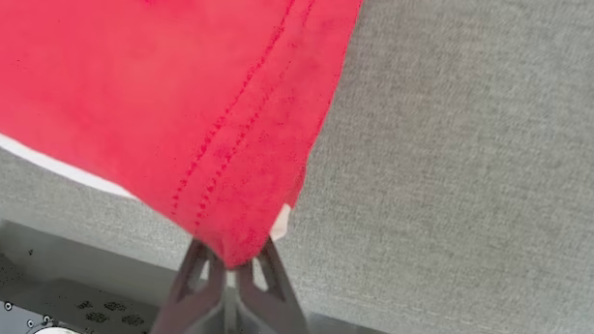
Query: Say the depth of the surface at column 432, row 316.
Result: approximately 17.8cm
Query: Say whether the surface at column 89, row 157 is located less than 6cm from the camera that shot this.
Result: no
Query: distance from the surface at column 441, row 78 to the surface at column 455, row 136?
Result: approximately 2.0cm
